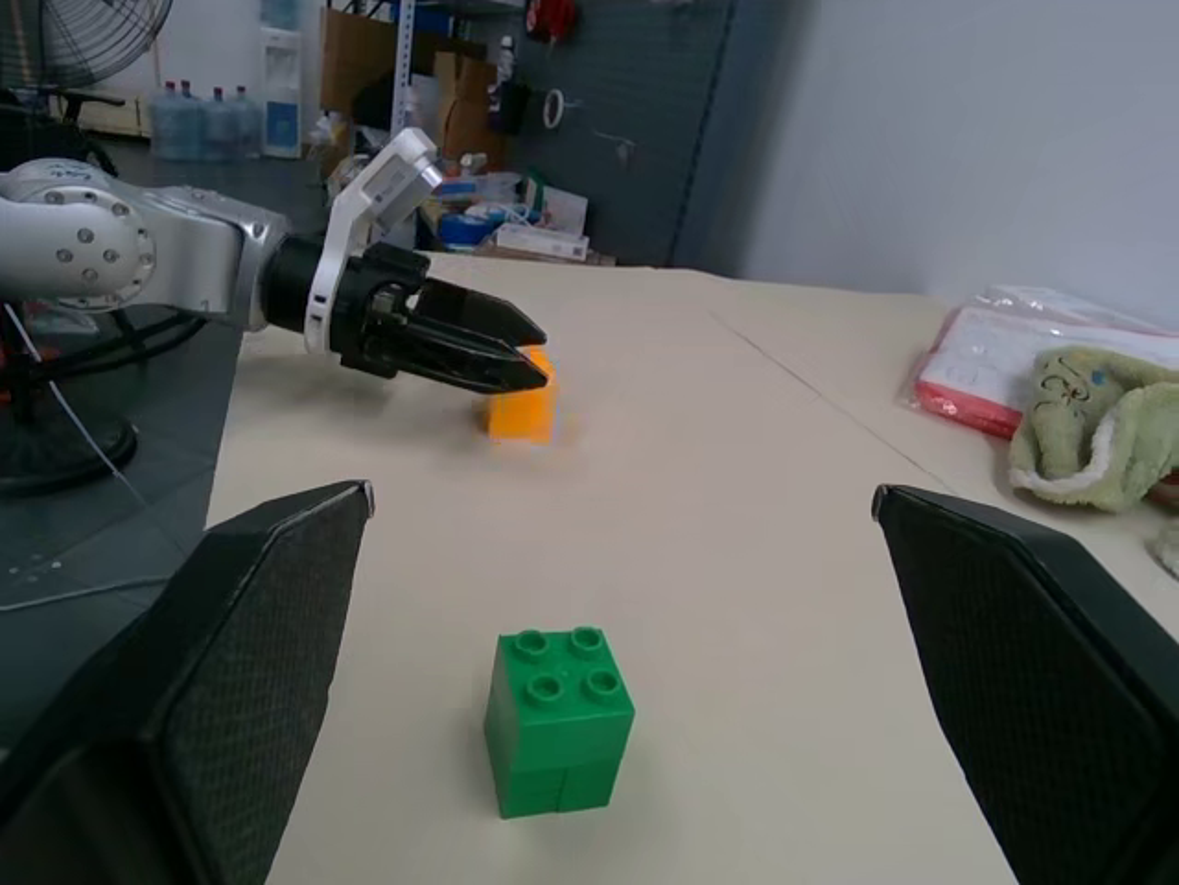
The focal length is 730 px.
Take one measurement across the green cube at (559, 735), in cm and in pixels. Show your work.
True size ≈ 4.7 cm
Endpoints: (553, 633), (565, 809)
Apparent size = √((565 − 553)² + (809 − 633)²) = 176 px
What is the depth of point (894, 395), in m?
0.554
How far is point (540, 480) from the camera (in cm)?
34.9
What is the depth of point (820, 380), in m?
0.552
